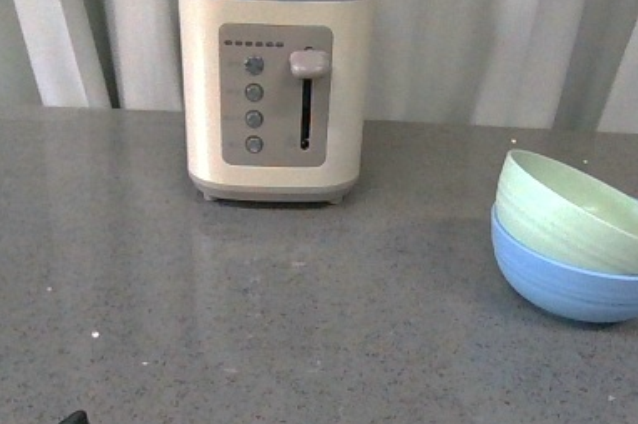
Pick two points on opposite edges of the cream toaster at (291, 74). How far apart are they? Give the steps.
Real span: about 14.2 cm
Opposite edges: (184, 74), (366, 74)
Span in pixels = 366 - 184 = 182 px
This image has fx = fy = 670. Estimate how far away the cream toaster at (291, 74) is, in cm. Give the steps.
Distance = focal length * real span / span in pixels = 670 * 14.2 / 182 = 52.3 cm
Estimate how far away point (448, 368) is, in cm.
40.4
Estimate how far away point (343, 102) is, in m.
0.52
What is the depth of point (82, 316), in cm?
43.3
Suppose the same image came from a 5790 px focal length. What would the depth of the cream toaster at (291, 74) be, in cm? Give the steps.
Distance = focal length * real span / span in pixels = 5790 * 14.2 / 182 = 451.7 cm
